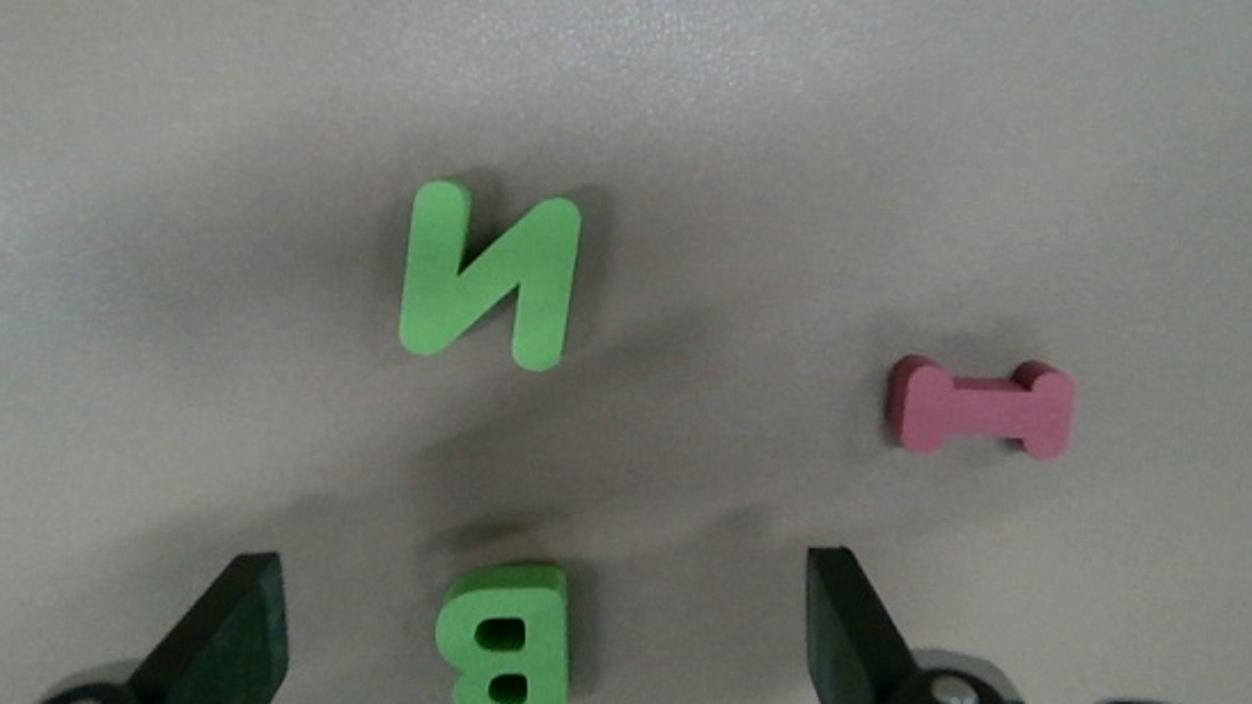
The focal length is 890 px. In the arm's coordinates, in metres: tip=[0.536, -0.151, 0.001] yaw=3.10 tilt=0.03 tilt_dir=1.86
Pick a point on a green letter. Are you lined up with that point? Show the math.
Green letter: at (533, 260)
Spot straight below the gripper: (549, 540)
Error right in the picture ≈ -0.001 m
Error up in the picture ≈ 0.057 m
Picture right, in the arm's axes = (cos(yaw), sin(yaw)) = (cos(3.10), sin(3.10)) = (-0.999, 0.042)
Picture up, in the arm's axes = (-sin(yaw), cos(yaw)) = (-0.042, -0.999)
Move = error right * picture right + error up * picture up = -0.001 * (-0.999, 0.042) + 0.057 * (-0.042, -0.999) = (-0.001, -0.057) m
New position = tip + move = (0.536, -0.151) + (-0.001, -0.057) = (0.535, -0.208) m
Length of the move = sqrt((-0.001)^2 + (-0.057)^2) = 0.057 m
Lined up (within 0.02 m)? 0.057 >= 0.02, so no
